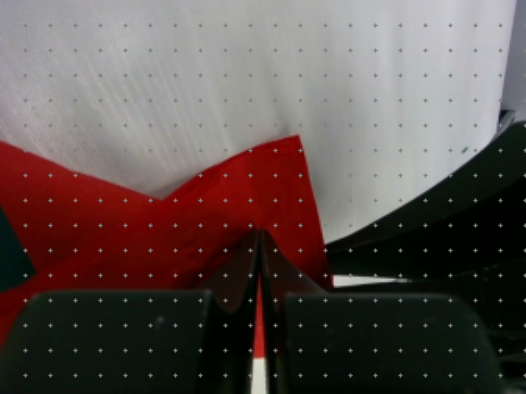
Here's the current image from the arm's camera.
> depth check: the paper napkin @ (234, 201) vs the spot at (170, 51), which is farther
the paper napkin @ (234, 201)
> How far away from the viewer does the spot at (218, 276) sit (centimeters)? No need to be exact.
9 centimetres
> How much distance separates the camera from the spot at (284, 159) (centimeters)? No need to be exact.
15 centimetres
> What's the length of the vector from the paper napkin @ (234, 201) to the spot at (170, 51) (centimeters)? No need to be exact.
6 centimetres
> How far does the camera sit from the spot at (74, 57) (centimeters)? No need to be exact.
9 centimetres
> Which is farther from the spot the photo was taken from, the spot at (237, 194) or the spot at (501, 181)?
the spot at (237, 194)
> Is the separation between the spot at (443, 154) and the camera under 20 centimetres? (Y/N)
N
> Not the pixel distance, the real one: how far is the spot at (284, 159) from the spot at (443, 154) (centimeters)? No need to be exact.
25 centimetres
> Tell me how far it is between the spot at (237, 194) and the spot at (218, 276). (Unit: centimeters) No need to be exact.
5 centimetres
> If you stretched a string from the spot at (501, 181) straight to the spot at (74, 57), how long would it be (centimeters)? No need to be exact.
14 centimetres
